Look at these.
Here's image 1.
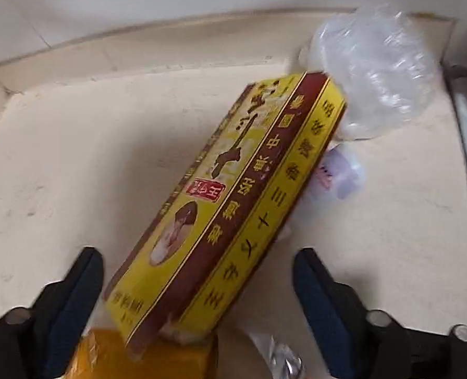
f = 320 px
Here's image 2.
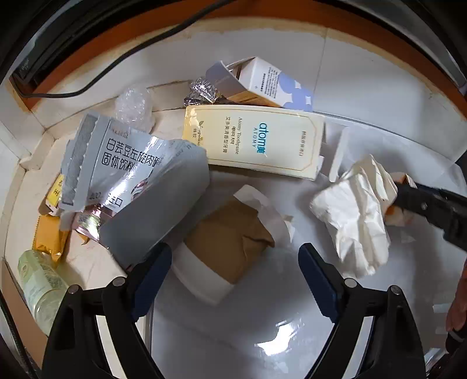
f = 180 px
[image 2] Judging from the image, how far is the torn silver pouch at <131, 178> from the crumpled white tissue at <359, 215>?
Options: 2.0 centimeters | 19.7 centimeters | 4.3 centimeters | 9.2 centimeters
19.7 centimeters
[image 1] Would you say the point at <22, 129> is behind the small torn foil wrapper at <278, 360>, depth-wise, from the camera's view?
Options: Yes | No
Yes
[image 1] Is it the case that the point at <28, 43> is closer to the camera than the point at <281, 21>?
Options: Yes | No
No
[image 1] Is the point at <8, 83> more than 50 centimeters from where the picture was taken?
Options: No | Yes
No
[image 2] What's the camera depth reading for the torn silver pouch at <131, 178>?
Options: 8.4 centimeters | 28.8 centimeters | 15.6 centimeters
15.6 centimeters
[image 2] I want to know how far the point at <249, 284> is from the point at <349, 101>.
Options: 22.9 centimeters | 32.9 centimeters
22.9 centimeters
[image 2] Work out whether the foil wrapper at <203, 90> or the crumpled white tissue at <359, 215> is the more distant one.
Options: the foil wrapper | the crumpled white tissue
the foil wrapper
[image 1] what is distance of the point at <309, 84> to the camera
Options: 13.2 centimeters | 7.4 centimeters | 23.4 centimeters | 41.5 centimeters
13.2 centimeters
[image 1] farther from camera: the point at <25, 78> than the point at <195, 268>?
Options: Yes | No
Yes
